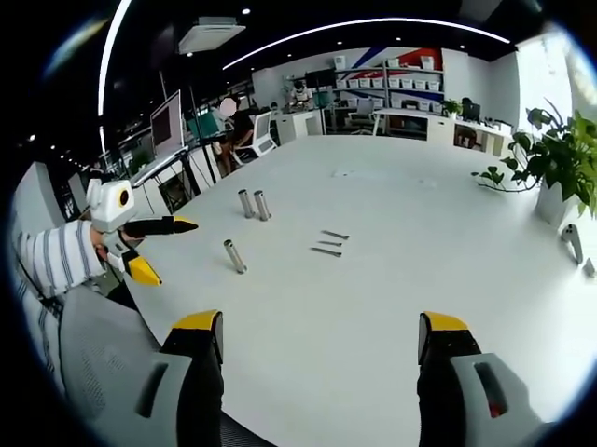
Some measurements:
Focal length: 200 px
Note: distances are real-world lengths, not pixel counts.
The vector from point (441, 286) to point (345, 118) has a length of 5.1 m.
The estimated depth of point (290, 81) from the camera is 4.5 m.
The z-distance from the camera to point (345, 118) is 4.4 m.
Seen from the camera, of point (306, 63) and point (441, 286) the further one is point (306, 63).
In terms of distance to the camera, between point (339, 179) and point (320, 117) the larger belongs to point (320, 117).
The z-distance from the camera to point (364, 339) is 0.2 m.
